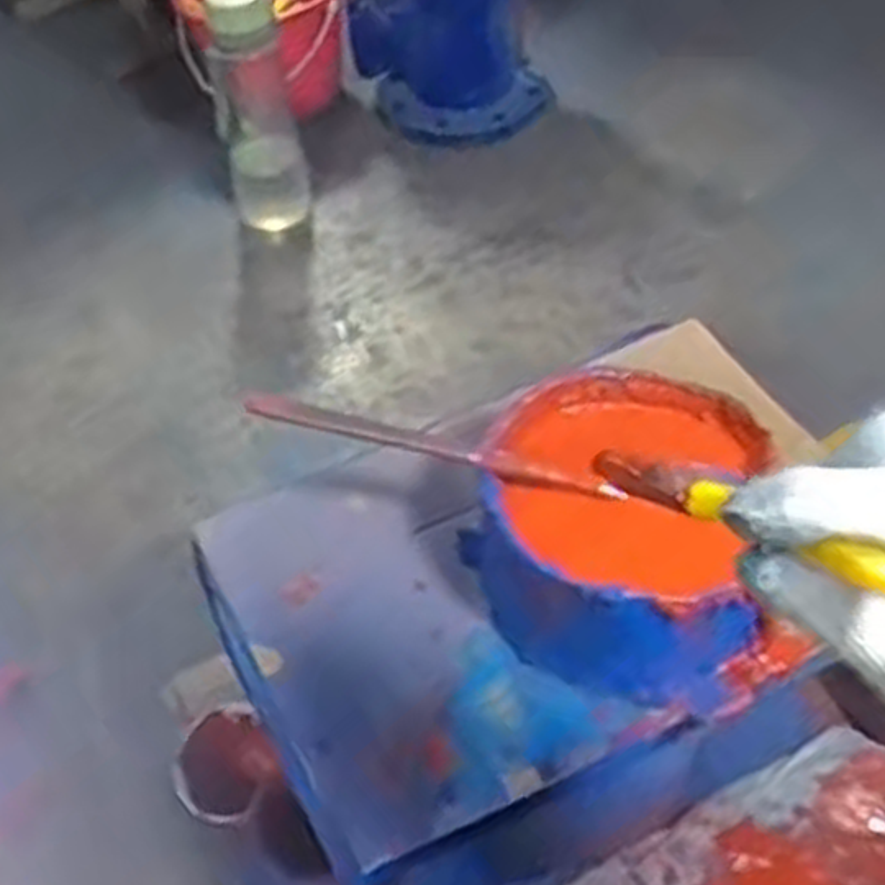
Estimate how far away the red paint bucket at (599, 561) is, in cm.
72.0
